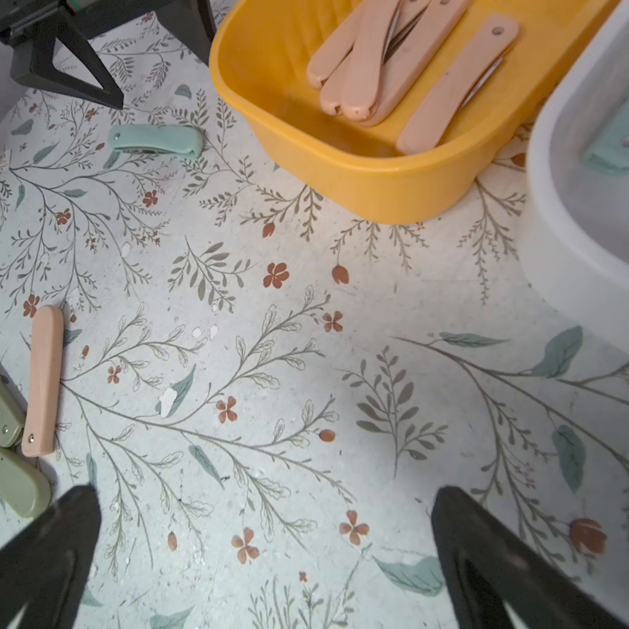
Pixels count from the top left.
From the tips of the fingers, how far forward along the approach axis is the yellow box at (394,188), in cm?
About 10.1 centimetres along the axis.

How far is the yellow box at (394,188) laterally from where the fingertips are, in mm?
Probably 56 millimetres to the right.

